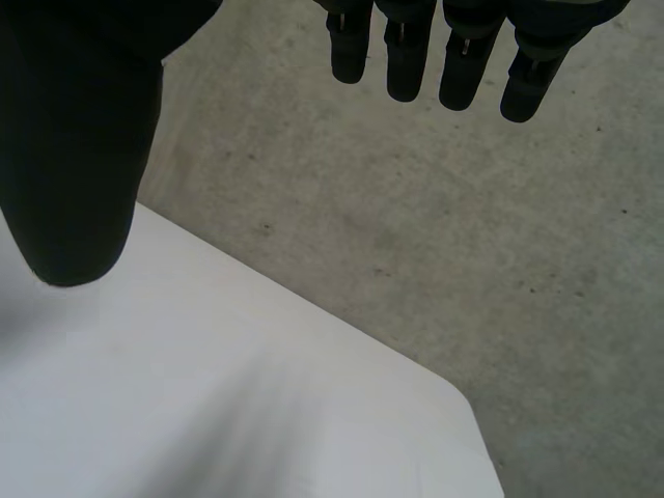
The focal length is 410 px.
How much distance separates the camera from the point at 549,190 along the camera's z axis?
0.629 m

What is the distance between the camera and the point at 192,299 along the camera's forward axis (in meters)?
0.513

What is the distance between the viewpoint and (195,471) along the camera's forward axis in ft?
0.987

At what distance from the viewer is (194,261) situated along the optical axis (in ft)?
2.010

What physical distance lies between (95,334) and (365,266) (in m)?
0.423

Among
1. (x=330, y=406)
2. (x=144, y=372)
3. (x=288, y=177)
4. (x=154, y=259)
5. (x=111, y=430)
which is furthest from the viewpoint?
(x=288, y=177)

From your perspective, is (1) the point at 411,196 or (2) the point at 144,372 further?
(1) the point at 411,196

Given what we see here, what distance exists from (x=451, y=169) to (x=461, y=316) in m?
0.246

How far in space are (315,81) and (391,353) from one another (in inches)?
18.16

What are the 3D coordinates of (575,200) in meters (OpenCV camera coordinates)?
(0.382, -0.070, 0.628)

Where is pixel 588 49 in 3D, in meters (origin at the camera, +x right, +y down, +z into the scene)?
(0.374, -0.282, 0.581)

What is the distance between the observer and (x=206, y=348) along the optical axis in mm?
440

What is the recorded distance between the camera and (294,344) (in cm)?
54.2

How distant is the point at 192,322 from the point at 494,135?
1.662 ft

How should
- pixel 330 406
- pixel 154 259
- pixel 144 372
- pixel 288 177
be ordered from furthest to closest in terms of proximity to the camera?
pixel 288 177
pixel 154 259
pixel 330 406
pixel 144 372

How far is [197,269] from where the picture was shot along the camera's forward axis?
0.595 meters

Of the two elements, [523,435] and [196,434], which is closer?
[196,434]

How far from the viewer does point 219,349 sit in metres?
0.450

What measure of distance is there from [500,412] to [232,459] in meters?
0.559

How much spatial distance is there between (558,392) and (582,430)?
0.280 ft

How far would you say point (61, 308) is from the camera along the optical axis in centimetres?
37.8

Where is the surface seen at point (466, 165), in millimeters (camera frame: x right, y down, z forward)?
(215, -125, 635)

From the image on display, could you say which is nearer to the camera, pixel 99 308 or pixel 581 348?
pixel 99 308
